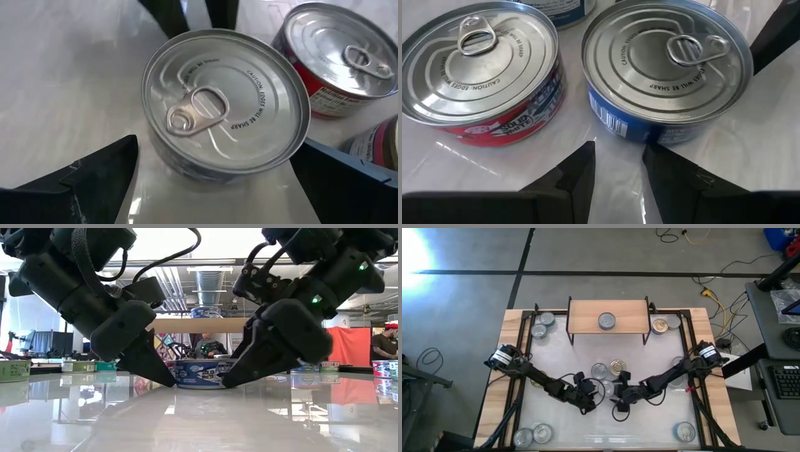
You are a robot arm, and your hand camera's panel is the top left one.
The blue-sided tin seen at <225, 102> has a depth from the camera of nine centimetres.
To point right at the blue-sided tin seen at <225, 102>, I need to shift zero centimetres right and three centimetres up.
